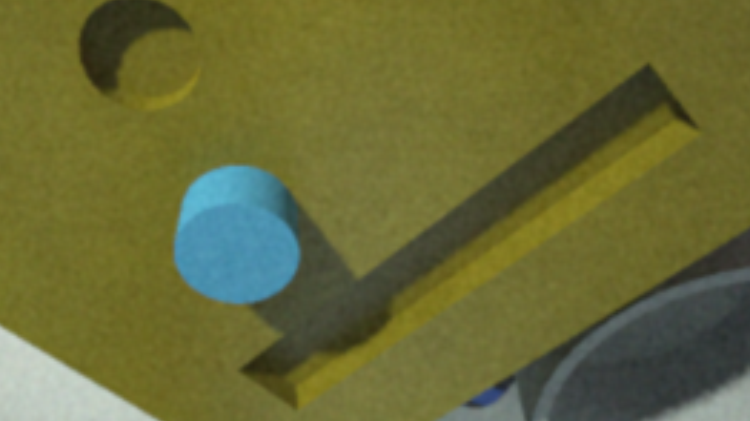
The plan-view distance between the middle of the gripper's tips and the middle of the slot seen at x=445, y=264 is 2.2 cm.
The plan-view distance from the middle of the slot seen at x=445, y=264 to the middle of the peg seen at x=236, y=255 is 4.0 cm.
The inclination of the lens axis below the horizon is 55 deg.
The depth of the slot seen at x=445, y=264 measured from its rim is 0.7 cm.
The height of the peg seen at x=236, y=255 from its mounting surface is 1.2 cm.
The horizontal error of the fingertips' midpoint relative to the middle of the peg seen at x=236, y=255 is 2.3 cm.
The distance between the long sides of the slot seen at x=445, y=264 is 1.8 cm.
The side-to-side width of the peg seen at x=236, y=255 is 2.1 cm.
